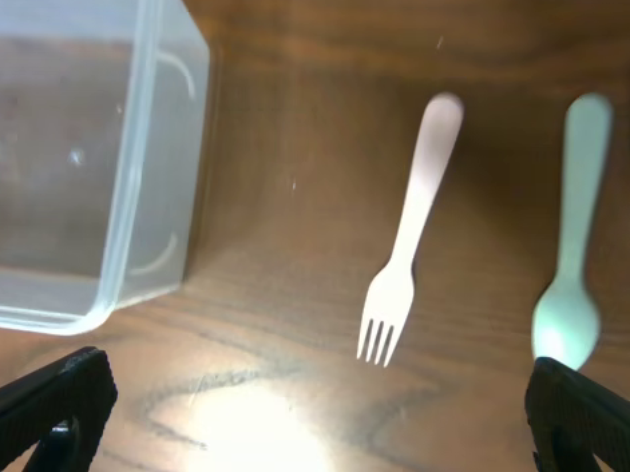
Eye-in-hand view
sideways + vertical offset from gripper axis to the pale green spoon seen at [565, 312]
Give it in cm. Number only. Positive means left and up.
[-13.8, -6.9]
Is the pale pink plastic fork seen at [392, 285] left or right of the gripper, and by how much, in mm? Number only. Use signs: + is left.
-46
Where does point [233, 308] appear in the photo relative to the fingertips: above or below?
above
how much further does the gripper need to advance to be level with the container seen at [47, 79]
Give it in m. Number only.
0.233
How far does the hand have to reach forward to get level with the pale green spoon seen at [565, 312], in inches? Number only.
5.0
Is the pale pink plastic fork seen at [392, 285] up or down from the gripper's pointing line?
down
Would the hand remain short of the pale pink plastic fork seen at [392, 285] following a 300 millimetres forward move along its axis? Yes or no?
no
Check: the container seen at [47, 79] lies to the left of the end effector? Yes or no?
yes
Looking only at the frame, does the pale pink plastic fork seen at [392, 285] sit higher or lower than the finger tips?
higher
